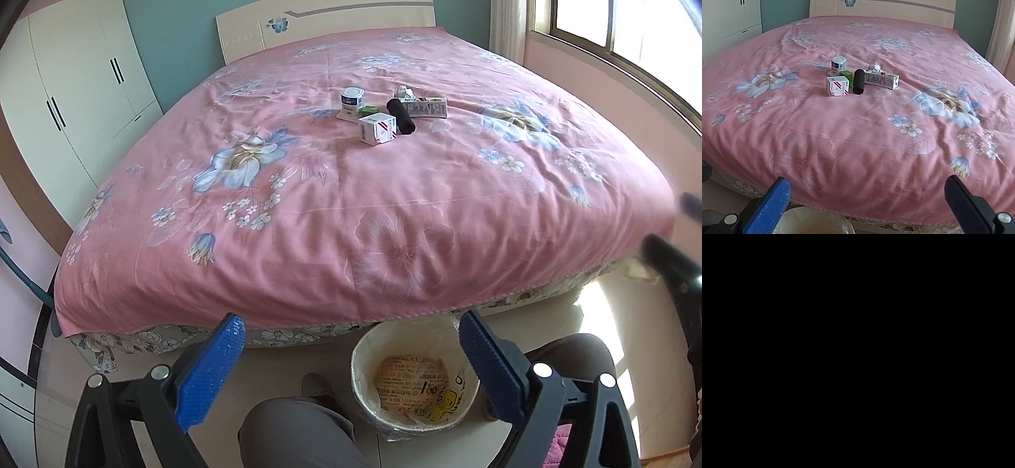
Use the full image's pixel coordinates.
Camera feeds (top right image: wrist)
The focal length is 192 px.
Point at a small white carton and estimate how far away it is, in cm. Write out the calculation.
Pixel: (837, 87)
Opposite edges: (826, 86), (849, 86)
Size in the image = 849 - 826 = 23 px
Real size ≈ 6.4 cm
Distance = focal length × real size / size in the image = 192 × 6.4 / 23 = 53.4 cm
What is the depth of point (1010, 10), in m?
1.29
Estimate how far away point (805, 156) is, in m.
0.39
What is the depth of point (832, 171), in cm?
38.1
